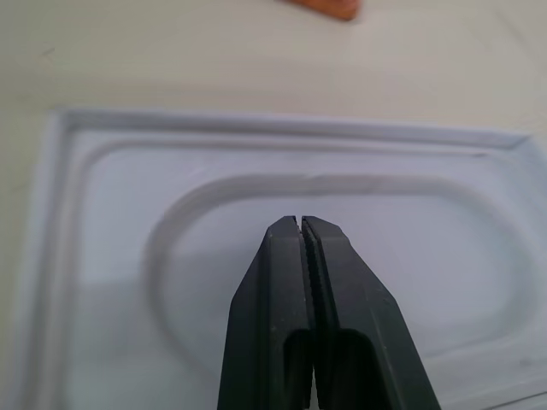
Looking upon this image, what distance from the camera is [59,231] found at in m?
0.089

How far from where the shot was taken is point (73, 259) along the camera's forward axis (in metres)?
0.088

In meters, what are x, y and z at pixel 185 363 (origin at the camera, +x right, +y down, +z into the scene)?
(-0.020, 0.038, 0.080)

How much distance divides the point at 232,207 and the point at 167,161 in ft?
0.083

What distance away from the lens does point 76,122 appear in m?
0.105

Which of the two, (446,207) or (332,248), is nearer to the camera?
(332,248)

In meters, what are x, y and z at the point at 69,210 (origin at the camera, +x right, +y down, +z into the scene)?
(-0.055, 0.002, 0.092)

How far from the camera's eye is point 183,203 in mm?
103

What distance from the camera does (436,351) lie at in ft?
0.314

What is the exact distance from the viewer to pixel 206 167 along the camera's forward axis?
0.109 meters

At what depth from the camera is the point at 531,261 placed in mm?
128

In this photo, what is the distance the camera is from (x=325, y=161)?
122mm

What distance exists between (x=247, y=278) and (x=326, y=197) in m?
0.056

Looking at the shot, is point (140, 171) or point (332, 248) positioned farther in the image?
point (140, 171)

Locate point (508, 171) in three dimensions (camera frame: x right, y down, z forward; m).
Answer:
(0.105, -0.015, 0.147)

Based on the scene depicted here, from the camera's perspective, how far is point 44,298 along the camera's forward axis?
3.17 inches

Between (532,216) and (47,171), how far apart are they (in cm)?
17.8

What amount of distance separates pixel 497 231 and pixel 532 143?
47 millimetres

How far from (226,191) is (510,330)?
0.102 metres

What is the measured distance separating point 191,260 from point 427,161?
102mm
